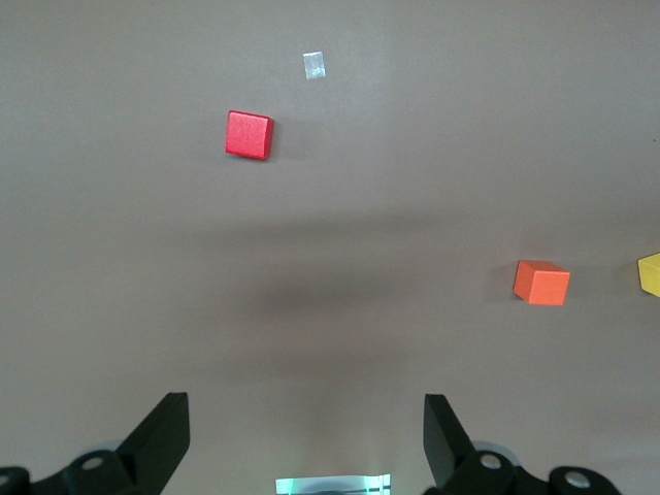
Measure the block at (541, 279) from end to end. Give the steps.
True size ≈ 6.2 cm
Endpoints: (537, 304), (545, 261)
Apparent size = √((545 − 537)² + (304 − 261)²) = 44 px
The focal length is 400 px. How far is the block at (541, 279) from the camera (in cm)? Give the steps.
Depth = focal length × true size ÷ apparent size = 400 × 6.2 ÷ 44 = 56.4 cm
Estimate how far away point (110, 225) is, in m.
0.544
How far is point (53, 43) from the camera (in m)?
0.481
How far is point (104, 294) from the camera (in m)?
0.571
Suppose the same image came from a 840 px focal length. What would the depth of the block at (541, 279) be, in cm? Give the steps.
Depth = focal length × true size ÷ apparent size = 840 × 6.2 ÷ 44 = 118.4 cm
